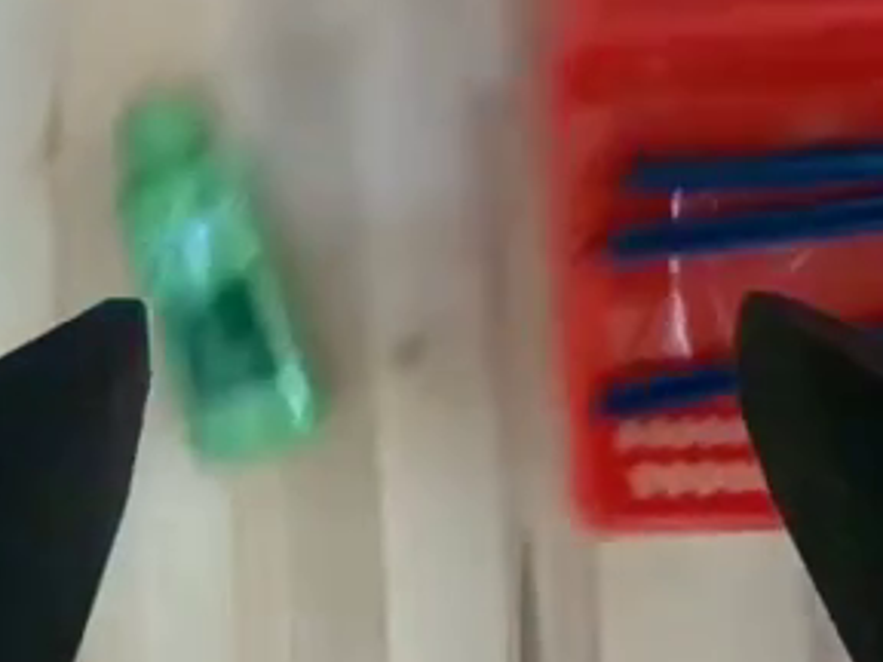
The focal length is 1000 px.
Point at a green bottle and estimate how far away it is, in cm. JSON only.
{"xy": [194, 228], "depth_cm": 25.9}
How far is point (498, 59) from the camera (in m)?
0.278
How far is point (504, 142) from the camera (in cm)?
27.8
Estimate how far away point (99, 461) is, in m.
0.091
